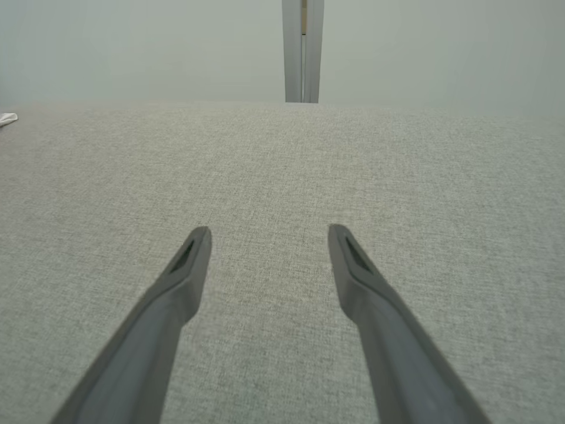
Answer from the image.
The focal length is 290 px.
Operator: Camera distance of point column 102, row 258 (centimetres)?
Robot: About 17.8 cm from the camera.
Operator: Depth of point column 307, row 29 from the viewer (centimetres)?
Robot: Point column 307, row 29 sits about 56.7 cm away.
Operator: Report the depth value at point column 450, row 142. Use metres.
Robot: It's about 0.269 m away.
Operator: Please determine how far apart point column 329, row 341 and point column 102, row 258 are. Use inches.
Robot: Straight line: 5.8 in.
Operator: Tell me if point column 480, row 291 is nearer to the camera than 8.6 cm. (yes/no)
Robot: no
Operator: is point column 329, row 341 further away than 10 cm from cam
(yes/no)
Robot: yes
